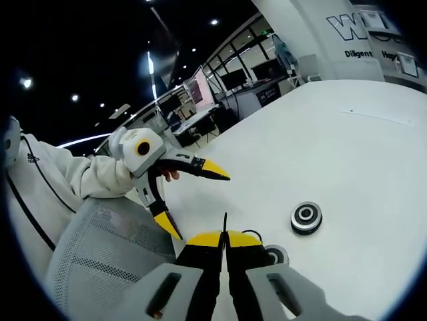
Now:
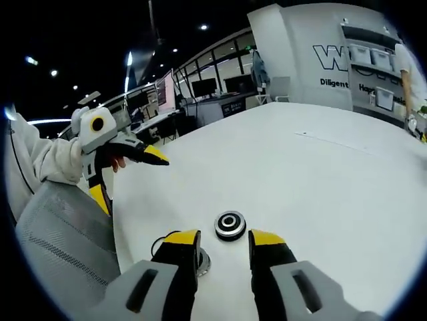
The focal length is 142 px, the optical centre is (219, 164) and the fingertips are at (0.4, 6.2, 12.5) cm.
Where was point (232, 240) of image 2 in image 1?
[309, 234]
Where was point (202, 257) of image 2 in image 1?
[273, 255]
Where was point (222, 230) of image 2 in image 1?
[299, 224]
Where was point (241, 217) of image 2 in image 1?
[318, 208]
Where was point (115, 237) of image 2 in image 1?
[174, 244]
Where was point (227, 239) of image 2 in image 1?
[304, 233]
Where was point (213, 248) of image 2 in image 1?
[289, 244]
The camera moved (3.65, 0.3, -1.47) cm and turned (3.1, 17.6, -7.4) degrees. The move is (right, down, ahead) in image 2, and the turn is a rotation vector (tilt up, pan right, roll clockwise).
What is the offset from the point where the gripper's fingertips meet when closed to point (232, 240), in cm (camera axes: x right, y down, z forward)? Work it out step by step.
Same point in image 1: (309, 234)
Lens distortion: too large to triangulate
Estimated depth ≈ 17.1 cm
Right of the camera ≈ 1.8 cm
Down from the camera ≈ 10.2 cm
From the fingertips = (right, down, depth) - fingertips = (1.8, 10.2, 17.1) - (0.4, 6.2, 12.5) = (1.4, 4.0, 4.6) cm
Between the fingers? no
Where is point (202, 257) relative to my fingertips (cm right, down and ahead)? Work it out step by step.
Same point in image 1: (273, 255)
Lens distortion: too large to triangulate
Estimated depth ≈ 14.3 cm
Right of the camera ≈ -2.0 cm
Down from the camera ≈ 11.2 cm
From the fingertips = (right, down, depth) - fingertips = (-2.0, 11.2, 14.3) - (0.4, 6.2, 12.5) = (-2.4, 5.0, 1.8) cm
Between the fingers? no
